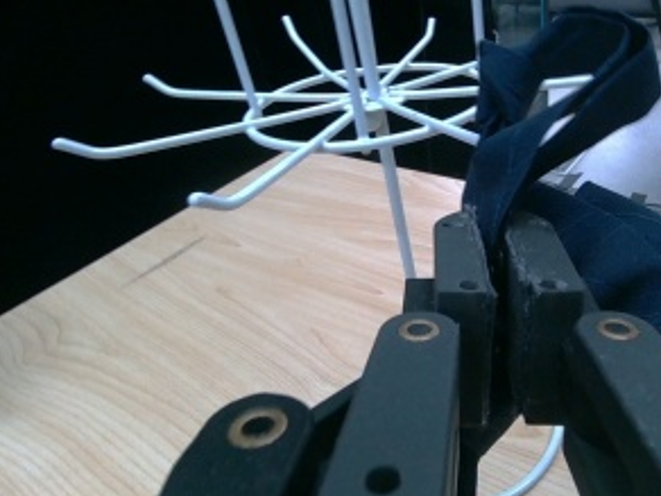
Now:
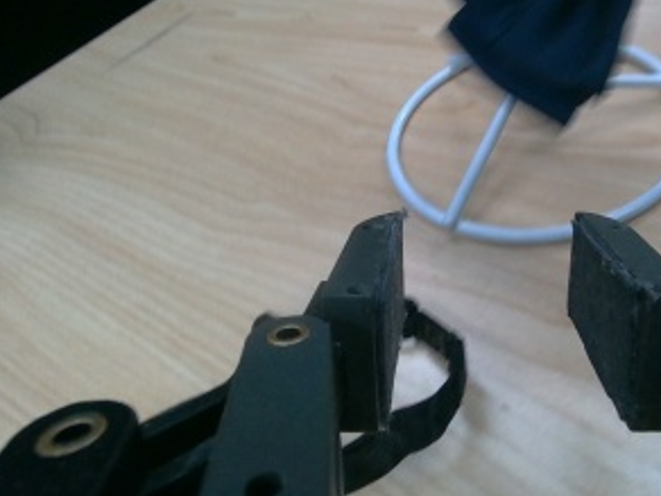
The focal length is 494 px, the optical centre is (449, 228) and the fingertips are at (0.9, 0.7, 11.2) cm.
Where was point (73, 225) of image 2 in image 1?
[83, 449]
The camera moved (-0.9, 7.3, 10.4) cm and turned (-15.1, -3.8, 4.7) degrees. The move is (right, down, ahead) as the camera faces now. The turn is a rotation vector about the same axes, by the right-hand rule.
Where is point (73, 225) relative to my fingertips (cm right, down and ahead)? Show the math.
Same point in image 1: (83, 449)
Lens distortion: small
Corrected for the turn = (83, 449) rotated by (15.1, 3.8, -4.7) degrees = (170, 324)
Disparity in y = 324 - 225 = 99 px
Pixels from centre = 324 - 228 = 96 px
Depth = (focal length · move down - pixels from centre · move ahead) / disparity = (494 · 7.3 - 96 · 10.4) / 99 = (3606.2 - 998.4) / 99 = 2607.8 / 99 = 26.3 cm
Right of the camera ≈ -20.2 cm
Down from the camera ≈ -0.2 cm
Offset = (right, down, depth) - fingertips = (-20.2, -0.2, 26.3) - (0.9, 0.7, 11.2) = (-21.1, -0.9, 15.1) cm
Would the fingertips close on that exact spot? no
